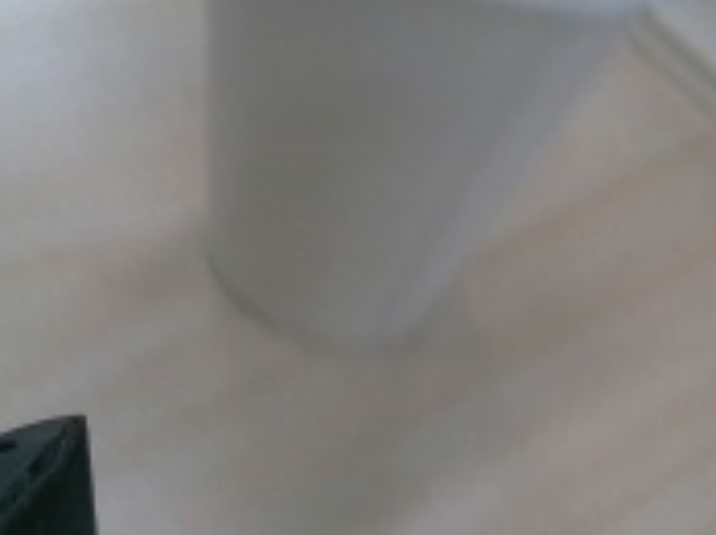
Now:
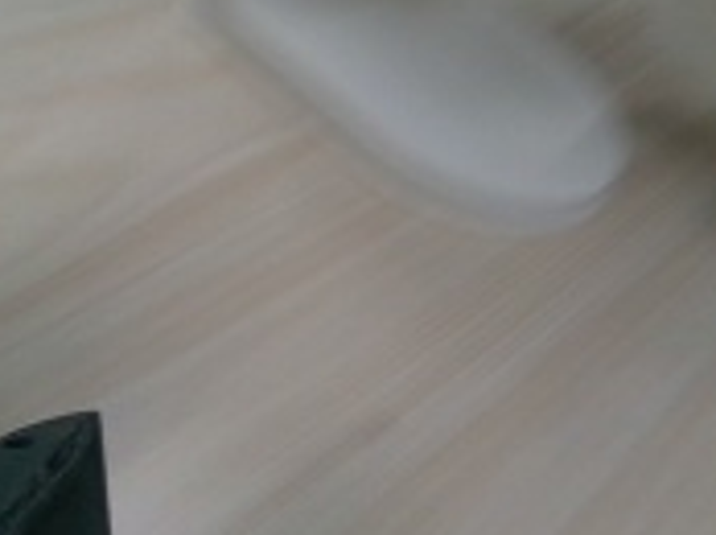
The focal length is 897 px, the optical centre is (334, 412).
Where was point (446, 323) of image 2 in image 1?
out of view
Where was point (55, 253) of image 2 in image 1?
[526, 215]
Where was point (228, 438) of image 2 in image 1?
[682, 389]
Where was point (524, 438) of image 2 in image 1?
out of view
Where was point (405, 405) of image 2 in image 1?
out of view
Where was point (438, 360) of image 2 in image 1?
out of view
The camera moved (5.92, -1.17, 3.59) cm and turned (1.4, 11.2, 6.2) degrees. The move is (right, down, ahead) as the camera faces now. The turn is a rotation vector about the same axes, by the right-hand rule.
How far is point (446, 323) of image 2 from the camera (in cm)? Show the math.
In image 1: out of view, so can't triangulate
Depth ≈ 21.8 cm
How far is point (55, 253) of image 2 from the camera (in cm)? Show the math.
In image 1: (526, 215)
Lens distortion: small
Corrected for the turn = (526, 215) rotated by (-1.4, -11.2, -6.2) degrees = (327, 232)
Disparity in x = 327 - 55 = 272 px
Pixels from centre = 327 - 334 = -7 px
Depth = (focal length * move right - pixels from centre * move ahead) / disparity = (897 * 5.92 - (-7) * 3.59) / 272 = (5310.24 - (-25.13)) / 272 = 5335.37 / 272 = 19.6 cm
